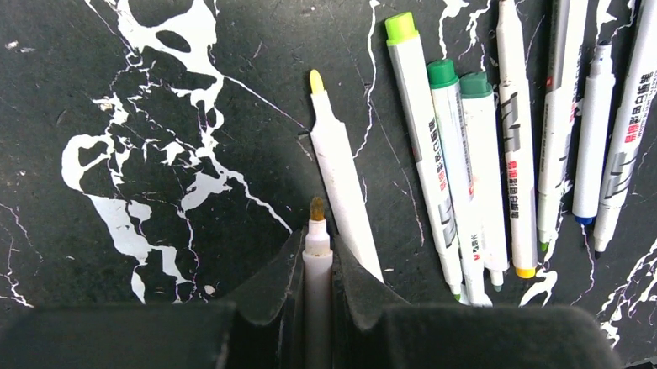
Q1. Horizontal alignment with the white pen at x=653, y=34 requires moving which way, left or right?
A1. Right.

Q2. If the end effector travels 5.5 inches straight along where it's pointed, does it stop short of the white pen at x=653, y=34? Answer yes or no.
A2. No.

